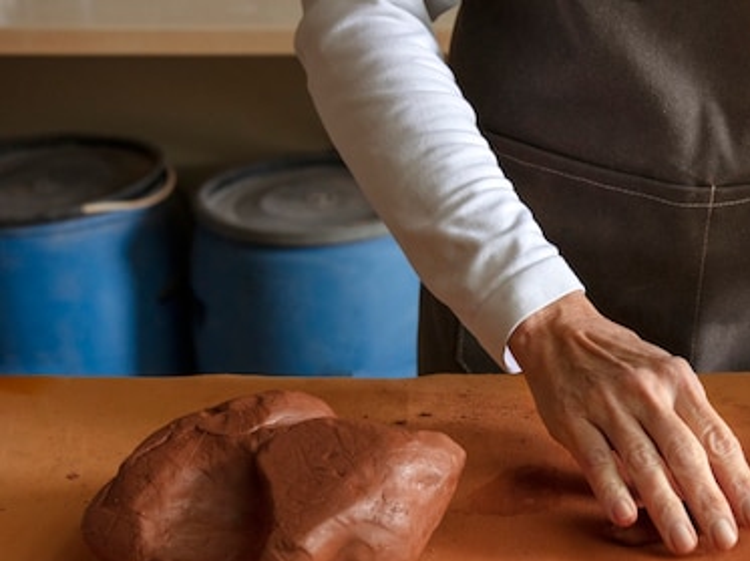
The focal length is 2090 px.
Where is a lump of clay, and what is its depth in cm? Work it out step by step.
Pixel: (272, 509)
Edges: (83, 533), (457, 481)
Size in pixels = √((457 - 83)² + (533 - 481)²) = 378 px
Actual size ≈ 26.0 cm
Depth = focal length × actual size / size in pixels = 2090 × 26.0 / 378 = 143.8 cm
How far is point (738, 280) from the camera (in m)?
1.758
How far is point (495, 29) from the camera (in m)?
1.718
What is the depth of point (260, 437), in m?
1.476
